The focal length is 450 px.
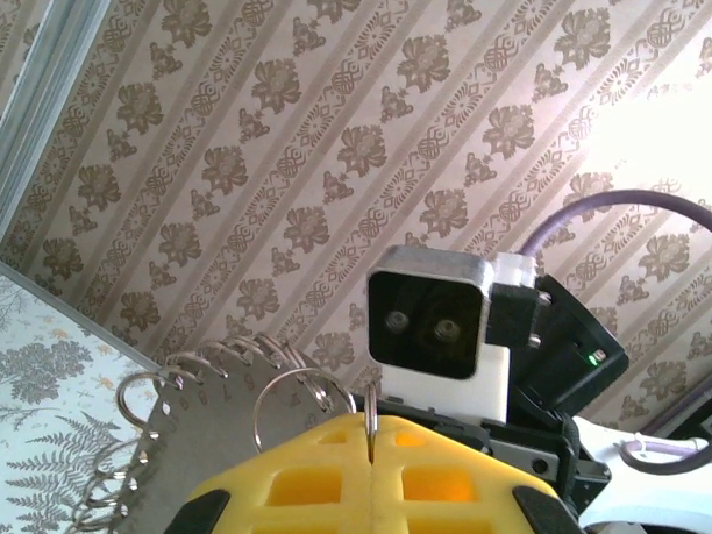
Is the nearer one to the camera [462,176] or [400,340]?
[400,340]

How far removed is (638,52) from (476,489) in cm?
65.6

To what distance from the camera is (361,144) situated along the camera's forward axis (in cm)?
61.2

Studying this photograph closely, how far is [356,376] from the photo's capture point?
0.713 metres

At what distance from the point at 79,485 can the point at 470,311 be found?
0.503m

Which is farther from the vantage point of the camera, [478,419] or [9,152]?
[9,152]

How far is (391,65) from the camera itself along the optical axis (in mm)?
580

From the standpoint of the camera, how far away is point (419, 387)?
191 mm

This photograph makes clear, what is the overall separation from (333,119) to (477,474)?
587 millimetres

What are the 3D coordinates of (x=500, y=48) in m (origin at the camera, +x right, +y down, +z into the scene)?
(0.181, -0.273, 0.563)

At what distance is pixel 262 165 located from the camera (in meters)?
0.633

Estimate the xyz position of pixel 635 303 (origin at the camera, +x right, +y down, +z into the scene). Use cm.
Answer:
(40.2, 5.2, 64.0)

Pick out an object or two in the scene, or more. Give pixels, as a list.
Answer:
- keyring (317, 371)
- plate (184, 457)
- small rings (139, 393)

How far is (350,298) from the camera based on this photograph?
677 millimetres

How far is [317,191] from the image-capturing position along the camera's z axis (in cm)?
63.6

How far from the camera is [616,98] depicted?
0.566 metres

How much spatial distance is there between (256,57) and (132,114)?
0.639 feet

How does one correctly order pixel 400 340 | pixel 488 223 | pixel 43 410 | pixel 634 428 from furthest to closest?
pixel 634 428
pixel 488 223
pixel 43 410
pixel 400 340
